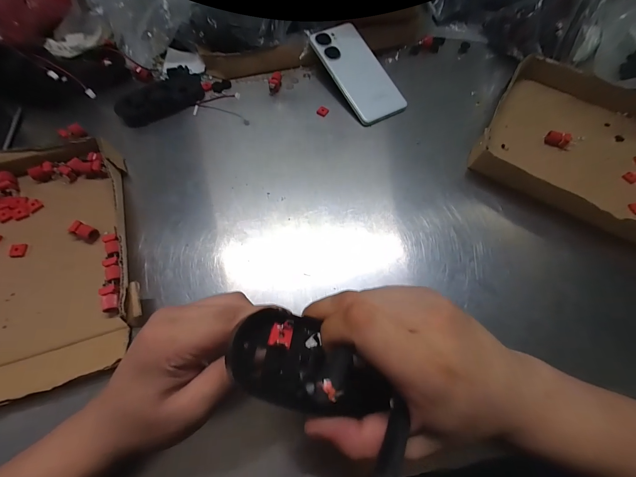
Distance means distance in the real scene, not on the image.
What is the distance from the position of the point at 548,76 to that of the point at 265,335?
1.785ft

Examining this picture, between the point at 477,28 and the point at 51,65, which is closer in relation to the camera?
the point at 51,65

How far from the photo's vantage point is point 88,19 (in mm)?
439

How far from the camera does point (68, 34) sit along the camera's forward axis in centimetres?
40.9

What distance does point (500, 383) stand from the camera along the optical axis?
0.508 ft

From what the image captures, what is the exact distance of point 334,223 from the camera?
318 millimetres

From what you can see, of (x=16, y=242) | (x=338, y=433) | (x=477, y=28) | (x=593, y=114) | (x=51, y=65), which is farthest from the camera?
(x=477, y=28)

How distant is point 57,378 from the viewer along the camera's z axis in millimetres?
235

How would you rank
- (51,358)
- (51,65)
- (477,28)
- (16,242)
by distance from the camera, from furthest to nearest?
(477,28) → (51,65) → (16,242) → (51,358)

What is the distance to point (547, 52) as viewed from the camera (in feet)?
1.369

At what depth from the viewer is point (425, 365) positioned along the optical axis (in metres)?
0.133

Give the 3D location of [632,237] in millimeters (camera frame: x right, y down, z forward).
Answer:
(331, -1, 294)

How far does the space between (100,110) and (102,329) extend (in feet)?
1.111

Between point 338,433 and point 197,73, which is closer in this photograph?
point 338,433

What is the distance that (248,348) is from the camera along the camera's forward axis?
156 mm

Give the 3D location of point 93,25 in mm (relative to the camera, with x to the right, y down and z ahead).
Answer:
(-352, -334, 437)

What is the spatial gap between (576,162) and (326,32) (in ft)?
1.269

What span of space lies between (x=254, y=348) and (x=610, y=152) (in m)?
0.510

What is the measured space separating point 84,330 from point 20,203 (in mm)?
176

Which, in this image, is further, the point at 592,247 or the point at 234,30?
the point at 234,30

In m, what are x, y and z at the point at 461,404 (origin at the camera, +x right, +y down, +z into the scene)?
(0.071, 0.082, 0.138)

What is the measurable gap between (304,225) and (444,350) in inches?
8.05

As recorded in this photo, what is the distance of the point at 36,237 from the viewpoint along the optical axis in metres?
0.301
